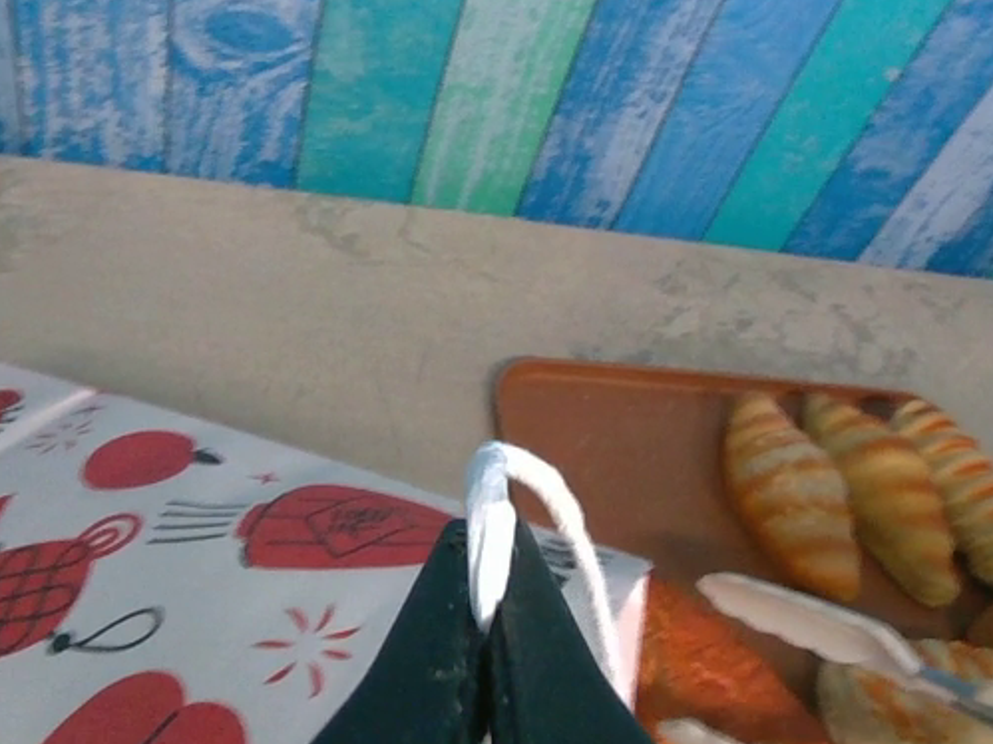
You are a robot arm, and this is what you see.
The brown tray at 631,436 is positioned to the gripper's right.
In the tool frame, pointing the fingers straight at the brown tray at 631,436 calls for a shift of 9.7 cm right and 24.5 cm down.
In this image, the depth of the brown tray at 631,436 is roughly 51.0 cm.
